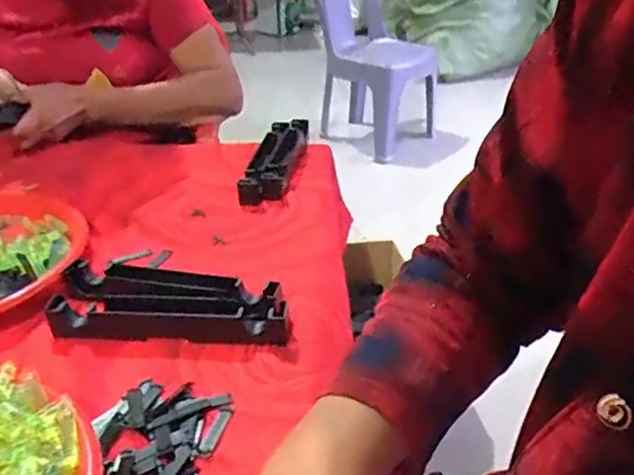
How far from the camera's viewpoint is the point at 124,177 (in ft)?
2.618

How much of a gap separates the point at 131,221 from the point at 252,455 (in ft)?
1.202

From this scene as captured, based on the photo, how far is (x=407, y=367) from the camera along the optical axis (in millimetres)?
334

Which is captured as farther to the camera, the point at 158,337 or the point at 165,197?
the point at 165,197

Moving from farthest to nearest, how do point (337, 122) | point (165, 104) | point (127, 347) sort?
point (337, 122), point (165, 104), point (127, 347)

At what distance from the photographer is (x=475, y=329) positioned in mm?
346

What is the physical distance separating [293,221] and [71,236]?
0.235 metres

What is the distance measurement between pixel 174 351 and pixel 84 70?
63.7cm

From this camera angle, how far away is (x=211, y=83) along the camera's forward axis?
1136mm

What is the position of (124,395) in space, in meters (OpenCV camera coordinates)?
(-0.141, 0.115, 0.451)

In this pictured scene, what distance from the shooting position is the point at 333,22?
2.787 m

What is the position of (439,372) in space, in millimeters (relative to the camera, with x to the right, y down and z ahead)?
(66, 73, 335)

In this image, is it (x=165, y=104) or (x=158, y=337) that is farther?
(x=165, y=104)

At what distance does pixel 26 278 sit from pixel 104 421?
184mm

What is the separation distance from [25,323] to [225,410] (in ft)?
0.683

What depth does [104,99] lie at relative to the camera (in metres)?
0.919

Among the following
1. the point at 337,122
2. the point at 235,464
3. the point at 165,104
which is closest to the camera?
the point at 235,464

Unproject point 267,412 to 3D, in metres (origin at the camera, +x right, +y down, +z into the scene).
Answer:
(-0.035, 0.124, 0.437)

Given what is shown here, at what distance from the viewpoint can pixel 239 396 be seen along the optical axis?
1.479 feet

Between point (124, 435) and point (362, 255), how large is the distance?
915mm

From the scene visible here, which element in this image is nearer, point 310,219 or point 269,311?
point 269,311

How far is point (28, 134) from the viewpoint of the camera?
2.753 ft

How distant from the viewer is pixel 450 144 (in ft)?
9.114
